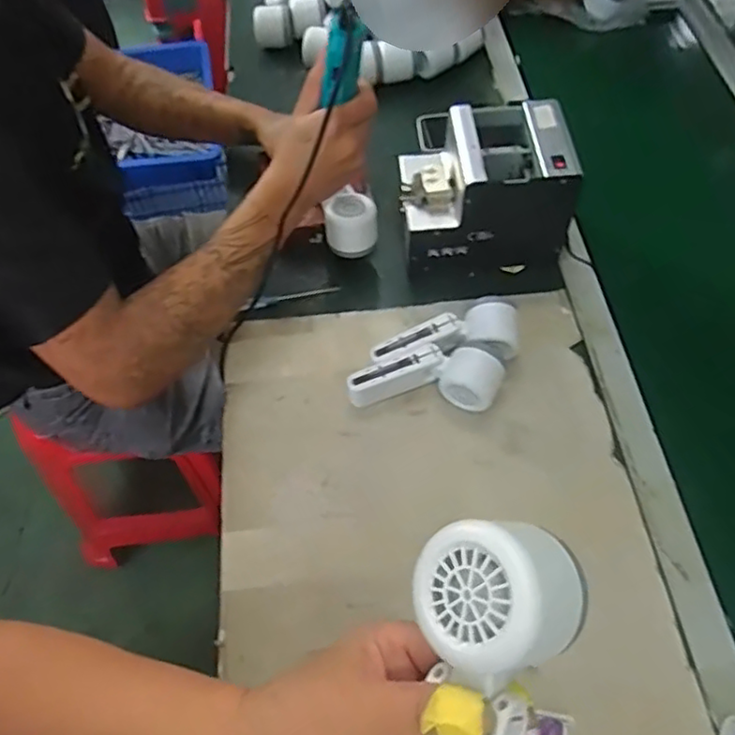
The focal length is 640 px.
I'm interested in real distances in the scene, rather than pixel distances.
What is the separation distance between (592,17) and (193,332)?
0.858m

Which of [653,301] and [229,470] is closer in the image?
[229,470]

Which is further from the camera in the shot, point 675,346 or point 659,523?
point 675,346

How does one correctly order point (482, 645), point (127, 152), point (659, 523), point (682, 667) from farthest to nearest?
point (127, 152) > point (659, 523) > point (682, 667) > point (482, 645)

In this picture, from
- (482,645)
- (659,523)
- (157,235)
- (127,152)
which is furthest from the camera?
(127,152)

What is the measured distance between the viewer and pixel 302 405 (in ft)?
2.273

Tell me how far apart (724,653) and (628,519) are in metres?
0.131

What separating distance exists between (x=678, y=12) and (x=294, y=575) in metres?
1.041

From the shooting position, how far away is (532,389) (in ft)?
2.280

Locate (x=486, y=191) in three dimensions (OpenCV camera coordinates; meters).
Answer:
(0.124, -0.184, 0.674)

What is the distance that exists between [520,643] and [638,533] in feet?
1.396

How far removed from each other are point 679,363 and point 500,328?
560mm

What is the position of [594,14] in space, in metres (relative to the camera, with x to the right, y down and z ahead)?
(0.366, -0.568, 1.038)

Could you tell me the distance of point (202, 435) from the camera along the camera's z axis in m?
0.881

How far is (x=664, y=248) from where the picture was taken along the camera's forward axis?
108.5 centimetres

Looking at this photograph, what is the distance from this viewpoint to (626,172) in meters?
1.072

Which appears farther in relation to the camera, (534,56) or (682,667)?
(534,56)

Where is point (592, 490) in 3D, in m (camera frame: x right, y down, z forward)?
(0.222, 0.122, 0.637)

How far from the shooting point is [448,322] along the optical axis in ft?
2.279

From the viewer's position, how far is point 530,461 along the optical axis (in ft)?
2.174

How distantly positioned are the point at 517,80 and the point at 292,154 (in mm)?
522

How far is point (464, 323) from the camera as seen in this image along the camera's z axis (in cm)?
69.6

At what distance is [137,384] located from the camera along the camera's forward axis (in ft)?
1.985
